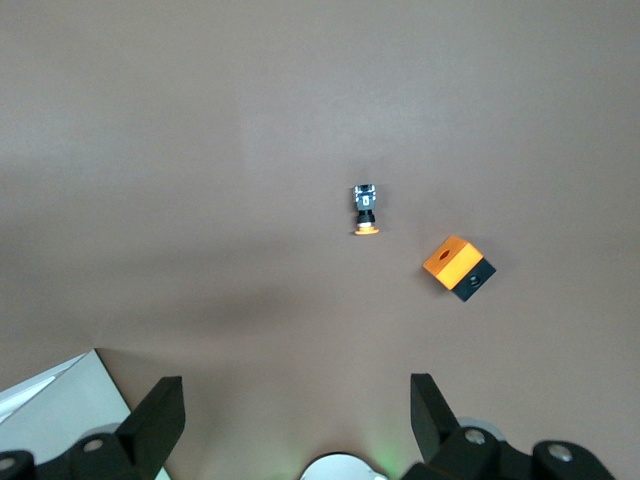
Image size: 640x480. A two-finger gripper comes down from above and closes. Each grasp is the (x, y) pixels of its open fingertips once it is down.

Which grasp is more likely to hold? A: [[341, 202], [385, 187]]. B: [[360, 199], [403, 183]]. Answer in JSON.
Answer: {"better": "A", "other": "finger_hits_object"}

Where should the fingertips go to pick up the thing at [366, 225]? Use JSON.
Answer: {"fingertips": [[349, 209], [378, 207]]}

